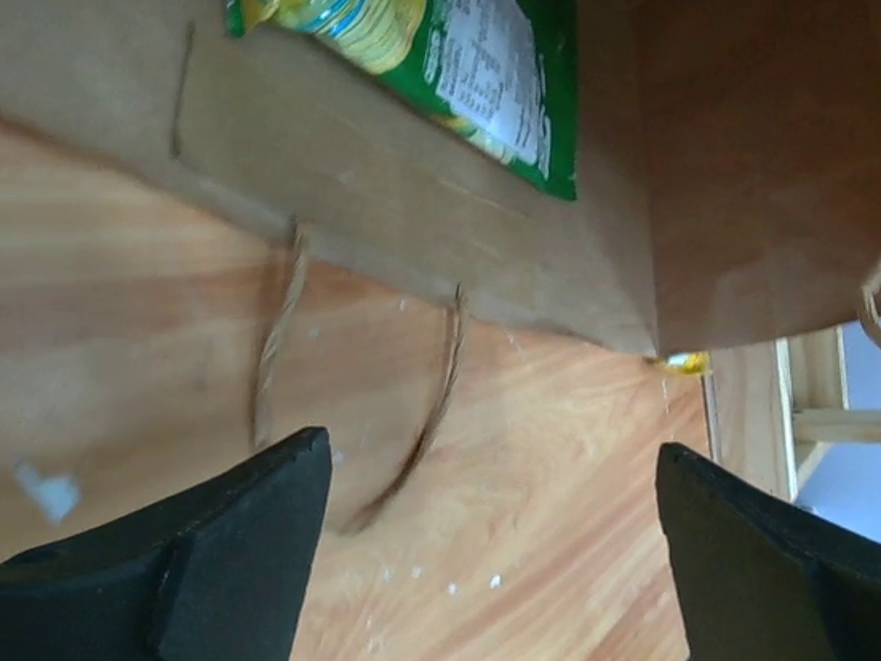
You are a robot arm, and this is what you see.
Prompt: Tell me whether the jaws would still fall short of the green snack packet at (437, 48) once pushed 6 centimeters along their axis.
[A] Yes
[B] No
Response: [A] Yes

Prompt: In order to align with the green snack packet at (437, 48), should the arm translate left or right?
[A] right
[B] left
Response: [B] left

